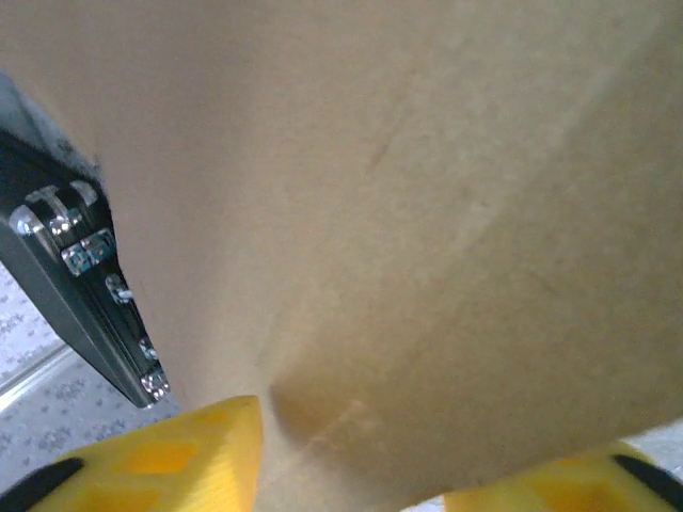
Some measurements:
(1) Looking at this photo, what's the depth of the surface at (9, 320)? Use millimetres. Just the number.
Solution: 665
(2) I'd like to know which is nearer the camera: the surface at (37, 179) or the surface at (19, 131).
Solution: surface at (37, 179)
(3) Which is nearer to us in this shot, the surface at (20, 443) or the surface at (89, 283)?
Solution: surface at (89, 283)
(4) What depth does the camera see the surface at (44, 124) at? Use millimetres. Just the number.
Solution: 338
(5) Estimate how far from the lens the surface at (125, 425) is. Use millimetres. Just the number.
Solution: 752
(6) Between the surface at (125, 425) and the surface at (44, 124), how far is it? Use millimetres. Just the number.
Solution: 606
